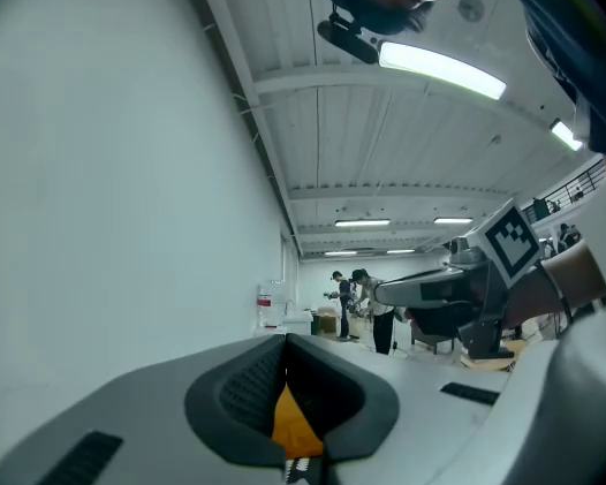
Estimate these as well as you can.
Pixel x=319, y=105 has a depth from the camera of 1.75 m.
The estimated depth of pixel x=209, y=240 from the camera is 0.88 m.
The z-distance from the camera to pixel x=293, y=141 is 2.22 m.
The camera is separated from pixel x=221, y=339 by 0.89 m.
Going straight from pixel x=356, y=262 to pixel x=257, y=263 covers 4.48 m.
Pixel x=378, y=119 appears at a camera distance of 1.94 m.
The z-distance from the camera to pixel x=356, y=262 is 5.59 m.
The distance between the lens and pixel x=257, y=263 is 1.70 m.
